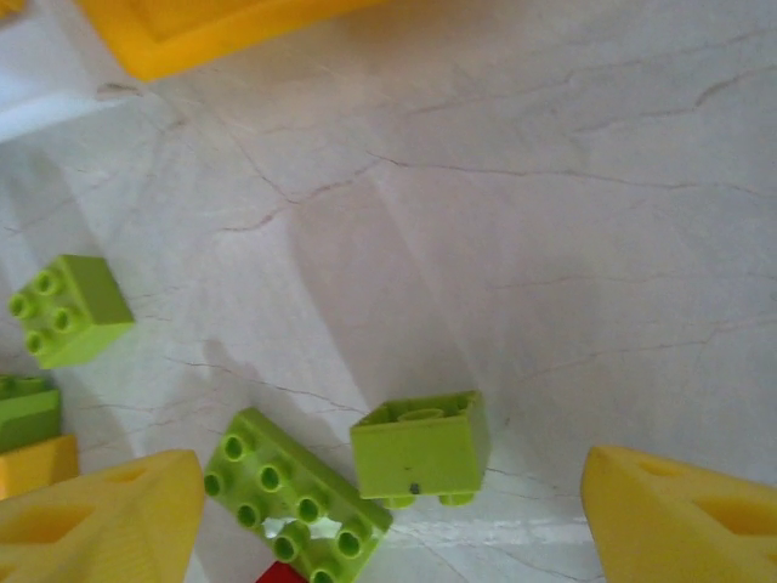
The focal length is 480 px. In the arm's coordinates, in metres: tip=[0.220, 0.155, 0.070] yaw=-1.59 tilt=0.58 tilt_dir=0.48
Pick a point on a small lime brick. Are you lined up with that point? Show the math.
Small lime brick: pixel (420, 448)
Where the gripper would land: (422, 437)
Offset right in the image ≈ -0.001 m
Offset up in the image ≈ -0.003 m
Image right, in the arm's axes = (cos(yaw), sin(yaw)) = (cos(-1.59), sin(-1.59)) = (-0.019, -1.000)
Image up, in the arm's axes = (-sin(yaw), cos(yaw)) = (1.000, -0.019)
Move = offset right * image right + offset up * image up = -0.001 * (-0.019, -1.000) + (-0.003) * (1.000, -0.019) = (-0.003, 0.001) m
New position = tip + move = (0.220, 0.155) + (-0.003, 0.001) = (0.217, 0.156) m
Distance to move = sqrt((-0.003)^2 + 0.001^2) = 0.003 m
Lined up (within 0.02 m)? 0.003 < 0.02, so yes
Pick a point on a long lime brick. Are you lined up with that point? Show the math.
Long lime brick: pixel (298, 504)
Where the gripper would land: (422, 437)
Offset right in the image ≈ -0.044 m
Offset up in the image ≈ -0.028 m
Image right, in the arm's axes = (cos(yaw), sin(yaw)) = (cos(-1.59), sin(-1.59)) = (-0.019, -1.000)
Image up, in the arm's axes = (-sin(yaw), cos(yaw)) = (1.000, -0.019)
Move = offset right * image right + offset up * image up = -0.044 * (-0.019, -1.000) + (-0.028) * (1.000, -0.019) = (-0.027, 0.045) m
New position = tip + move = (0.220, 0.155) + (-0.027, 0.045) = (0.193, 0.200) m
Distance to move = sqrt((-0.027)^2 + 0.045^2) = 0.052 m
Lined up (within 0.02 m)? 0.052 >= 0.02, so no
